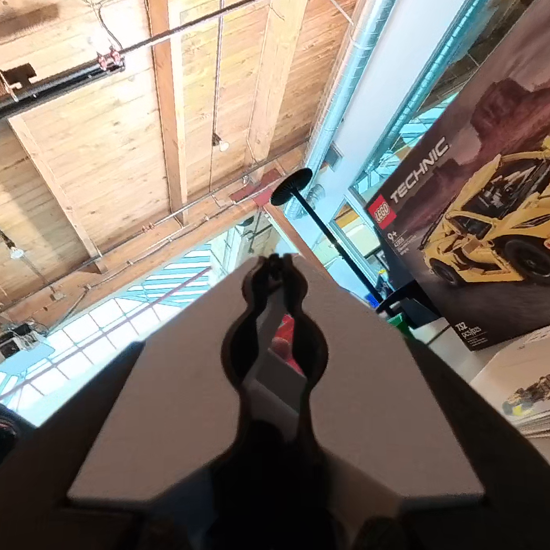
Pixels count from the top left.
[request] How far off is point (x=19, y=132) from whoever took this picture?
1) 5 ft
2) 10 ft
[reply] 2
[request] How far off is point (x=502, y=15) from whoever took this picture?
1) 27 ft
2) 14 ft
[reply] 2
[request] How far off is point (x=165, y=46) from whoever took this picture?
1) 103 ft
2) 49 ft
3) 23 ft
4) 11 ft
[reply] 4
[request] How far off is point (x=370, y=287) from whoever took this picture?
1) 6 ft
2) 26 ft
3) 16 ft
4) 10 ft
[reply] 4
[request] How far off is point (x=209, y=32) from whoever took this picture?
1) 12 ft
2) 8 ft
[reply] 1
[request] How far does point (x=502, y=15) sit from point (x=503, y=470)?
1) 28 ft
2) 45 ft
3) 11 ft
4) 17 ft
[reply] 4
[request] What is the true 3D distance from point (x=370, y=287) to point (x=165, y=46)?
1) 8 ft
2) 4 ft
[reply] 1
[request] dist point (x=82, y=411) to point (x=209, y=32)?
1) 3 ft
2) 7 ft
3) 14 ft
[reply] 3
